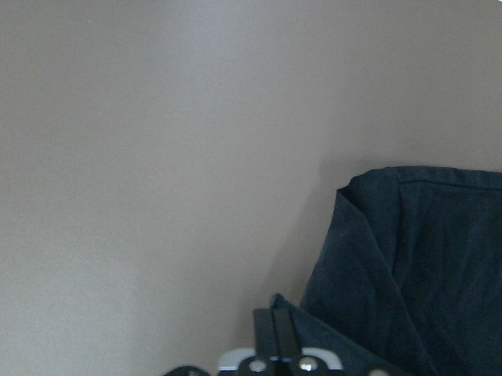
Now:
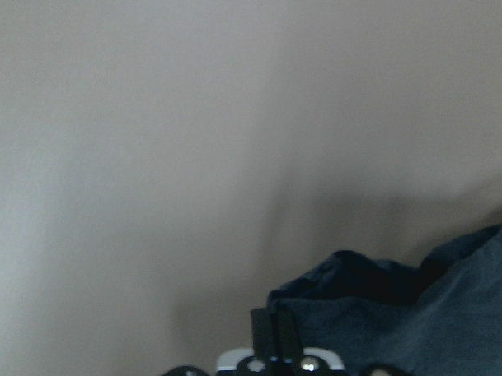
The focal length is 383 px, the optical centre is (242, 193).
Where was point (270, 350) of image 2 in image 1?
on the gripper
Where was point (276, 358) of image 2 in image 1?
on the gripper
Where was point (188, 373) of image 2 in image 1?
on the gripper
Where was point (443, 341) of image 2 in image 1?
out of view
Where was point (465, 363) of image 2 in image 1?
out of view
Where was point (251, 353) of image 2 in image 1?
on the gripper
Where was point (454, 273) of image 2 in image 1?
out of view
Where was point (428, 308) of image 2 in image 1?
out of view
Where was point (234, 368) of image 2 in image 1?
on the gripper
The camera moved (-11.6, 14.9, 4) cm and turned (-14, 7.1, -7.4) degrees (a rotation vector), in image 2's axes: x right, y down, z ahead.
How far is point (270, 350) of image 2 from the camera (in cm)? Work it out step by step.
In image 1: it moves with the camera, so can't triangulate
Estimated depth ~ 11.6 cm
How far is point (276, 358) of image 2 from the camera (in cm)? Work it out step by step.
In image 1: it moves with the camera, so can't triangulate
Estimated depth ~ 11.5 cm
